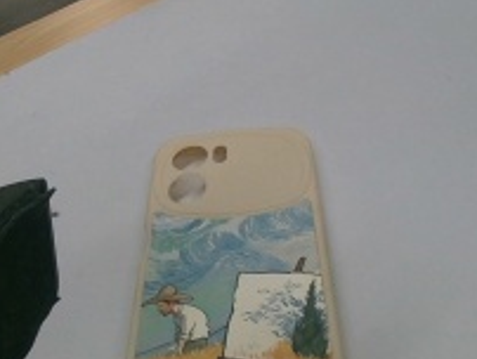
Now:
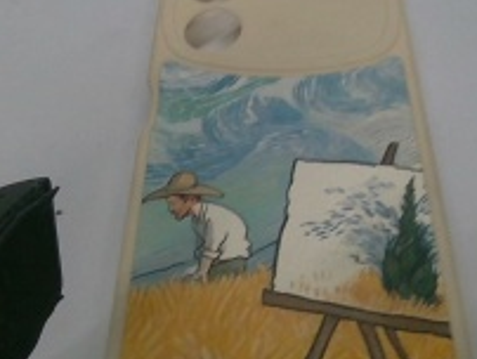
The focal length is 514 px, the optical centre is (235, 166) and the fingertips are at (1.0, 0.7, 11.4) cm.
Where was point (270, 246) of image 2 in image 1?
[222, 329]
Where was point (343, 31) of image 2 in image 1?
[272, 184]
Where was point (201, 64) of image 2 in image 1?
[179, 213]
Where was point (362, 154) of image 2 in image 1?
[282, 266]
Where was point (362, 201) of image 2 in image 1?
[281, 297]
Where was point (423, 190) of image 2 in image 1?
[321, 287]
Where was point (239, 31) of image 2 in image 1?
[204, 188]
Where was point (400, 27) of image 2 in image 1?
[311, 178]
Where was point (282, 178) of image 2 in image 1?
[230, 285]
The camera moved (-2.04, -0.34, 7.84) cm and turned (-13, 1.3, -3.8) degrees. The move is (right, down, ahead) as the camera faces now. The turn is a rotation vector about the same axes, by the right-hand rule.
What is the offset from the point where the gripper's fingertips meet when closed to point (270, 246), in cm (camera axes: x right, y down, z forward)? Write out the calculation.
In image 1: (222, 329)
Lens distortion: small
Corrected for the turn = (222, 329) rotated by (13, -1.3, 3.8) degrees = (205, 206)
Parallax in x = 205 - 270 = -65 px
Pixels from centre = 205 - 235 = -30 px
Depth = (focal length * move right - pixels from centre * move ahead) / parallax = (514 * (-2.04) - (-30) * 7.84) / (-65) = (-1048.56 - (-235.2)) / (-65) = -813.36 / (-65) = 12.5 cm
Right of the camera = (x - centre x) * depth / focal length = (270 - 235) * 12.5 / 514 = 0.9 cm
Down from the camera = (y - centre y) * depth / focal length = (246 - 166) * 12.5 / 514 = 1.9 cm
From the fingertips = (right, down, depth) - fingertips = (0.9, 1.9, 12.5) - (1.0, 0.7, 11.4) = (-0.1, 1.2, 1.1) cm
If I closed now, would that point be between the fingertips? maybe
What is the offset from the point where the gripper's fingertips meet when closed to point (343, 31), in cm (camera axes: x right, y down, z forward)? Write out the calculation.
In image 1: (272, 184)
Lens distortion: small
Corrected for the turn = (272, 184) rotated by (13, -1.3, 3.8) degrees = (263, 68)
Parallax in x = 263 - 343 = -80 px
Pixels from centre = 263 - 235 = 28 px
Depth = (focal length * move right - pixels from centre * move ahead) / parallax = (514 * (-2.04) - 28 * 7.84) / (-80) = (-1048.56 - 219.52) / (-80) = -1268.08 / (-80) = 15.9 cm
Right of the camera = (x - centre x) * depth / focal length = (343 - 235) * 15.9 / 514 = 3.3 cm
Down from the camera = (y - centre y) * depth / focal length = (31 - 166) * 15.9 / 514 = -4.2 cm
From the fingertips = (right, down, depth) - fingertips = (3.3, -4.2, 15.9) - (1.0, 0.7, 11.4) = (2.3, -4.9, 4.5) cm
If I closed now, would that point be between the fingertips? no
